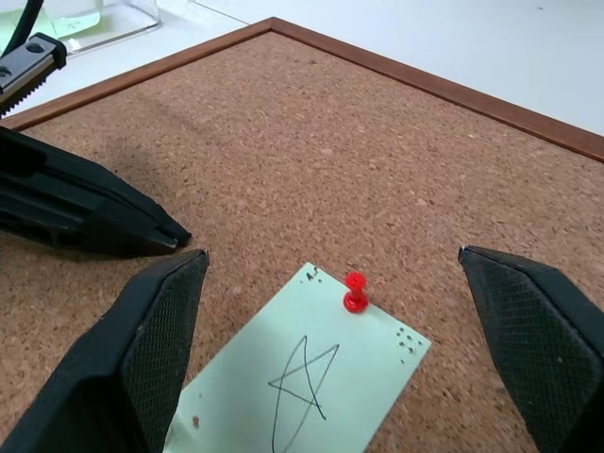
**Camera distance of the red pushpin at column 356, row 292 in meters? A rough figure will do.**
The red pushpin at column 356, row 292 sits about 0.12 m away.

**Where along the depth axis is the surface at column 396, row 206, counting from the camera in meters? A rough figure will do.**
About 0.15 m.

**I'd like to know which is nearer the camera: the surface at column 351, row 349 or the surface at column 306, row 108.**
Pretty sure it's the surface at column 351, row 349.

